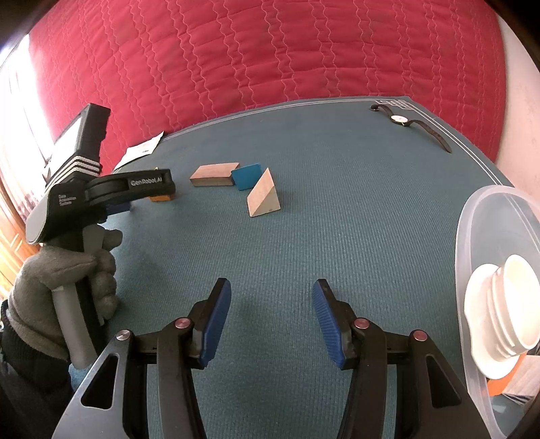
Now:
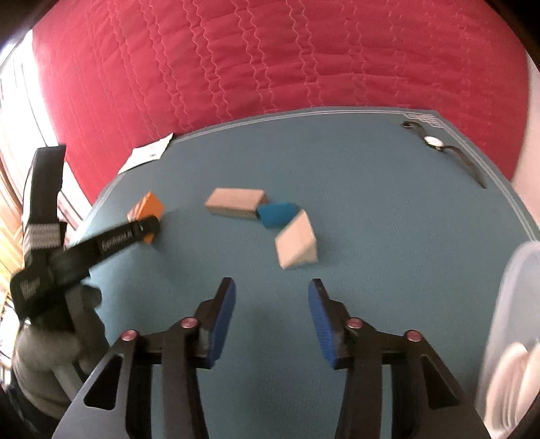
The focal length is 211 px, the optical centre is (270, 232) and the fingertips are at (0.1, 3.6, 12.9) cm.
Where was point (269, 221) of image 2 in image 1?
[242, 183]
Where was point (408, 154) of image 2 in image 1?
[376, 132]
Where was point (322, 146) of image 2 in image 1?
[294, 130]
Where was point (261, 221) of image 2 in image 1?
[235, 186]
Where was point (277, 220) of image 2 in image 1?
[248, 181]
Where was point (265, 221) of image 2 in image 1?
[239, 185]
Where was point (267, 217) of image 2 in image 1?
[240, 180]
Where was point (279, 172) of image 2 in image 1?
[254, 151]
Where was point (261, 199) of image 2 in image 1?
[235, 167]
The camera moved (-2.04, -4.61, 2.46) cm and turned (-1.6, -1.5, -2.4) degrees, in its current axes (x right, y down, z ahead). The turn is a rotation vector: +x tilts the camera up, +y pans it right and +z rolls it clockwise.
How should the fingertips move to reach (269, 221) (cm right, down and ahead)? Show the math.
Same point in image 1: (242, 183)
Lens distortion: small
With the camera's turn undone = (242, 183) rotated by (1.6, 1.5, 2.4) degrees = (250, 176)
Disparity in y = 176 - 221 = -45 px
Pixels from centre = 176 - 232 = -56 px
Depth = (focal length * move down - pixels from centre * move ahead) / disparity = (211 * (-4.61) - (-56) * 2.46) / (-45) = (-972.71 - (-137.76)) / (-45) = -834.95 / (-45) = 18.6 cm
Right of the camera = (x - centre x) * depth / focal length = (269 - 270) * 18.6 / 211 = -0.1 cm
Down from the camera = (y - centre y) * depth / focal length = (221 - 232) * 18.6 / 211 = -1.0 cm
Offset = (right, down, depth) - fingertips = (-0.1, -1.0, 18.6) - (0.1, 3.6, 12.9) = (-0.2, -4.6, 5.7) cm
Would closing now pinch that exact spot? no
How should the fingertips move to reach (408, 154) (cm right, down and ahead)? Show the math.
Same point in image 1: (376, 132)
Lens distortion: too large to triangulate
Depth by eye ≈ 22.1 cm
Right of the camera ≈ 18.4 cm
Down from the camera ≈ -10.4 cm
Offset = (right, down, depth) - fingertips = (18.4, -10.4, 22.1) - (0.1, 3.6, 12.9) = (18.3, -14.0, 9.2) cm
Would closing now pinch that exact spot? no
